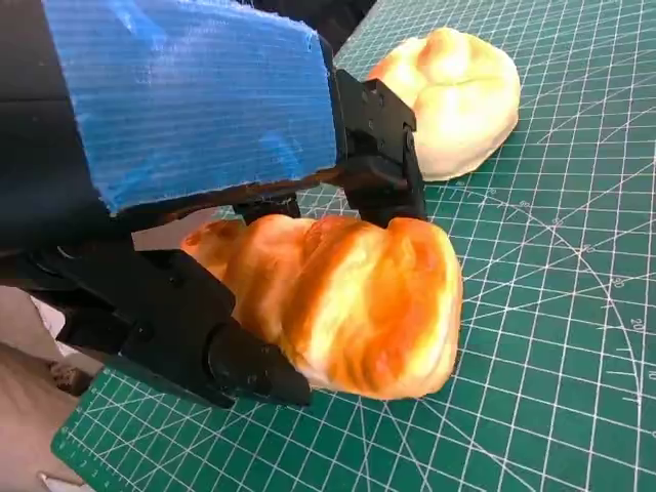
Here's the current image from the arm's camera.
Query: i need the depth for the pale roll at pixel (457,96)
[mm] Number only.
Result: 164
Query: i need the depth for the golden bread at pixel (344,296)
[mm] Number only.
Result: 109
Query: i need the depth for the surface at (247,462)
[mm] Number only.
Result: 140
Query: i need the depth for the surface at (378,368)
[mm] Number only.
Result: 100
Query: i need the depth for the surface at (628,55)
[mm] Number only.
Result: 195
